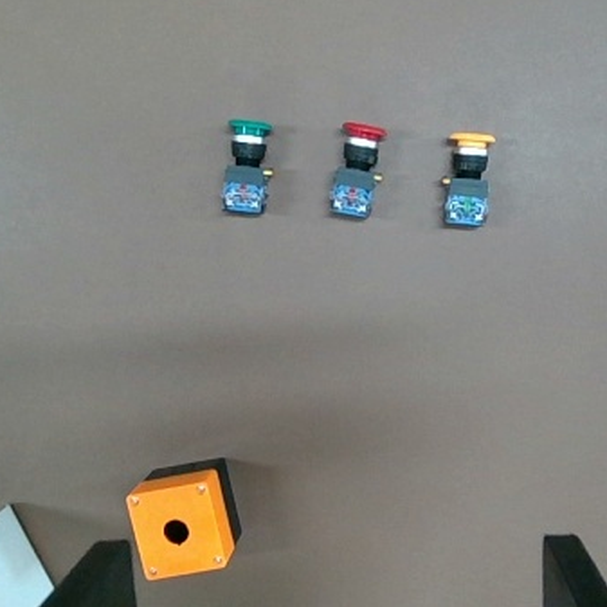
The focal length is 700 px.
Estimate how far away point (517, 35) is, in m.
0.600
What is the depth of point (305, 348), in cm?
63.6
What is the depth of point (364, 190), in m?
0.593
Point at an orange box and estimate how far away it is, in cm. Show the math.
Location: (184, 517)
Opposite edges: (131, 532), (233, 511)
Span in the image = √((233 − 131)² + (532 − 511)²) = 104 px
Actual span ≈ 8.7 cm
Depth = focal length × actual span / span in the image = 700 × 8.7 / 104 = 58.6 cm
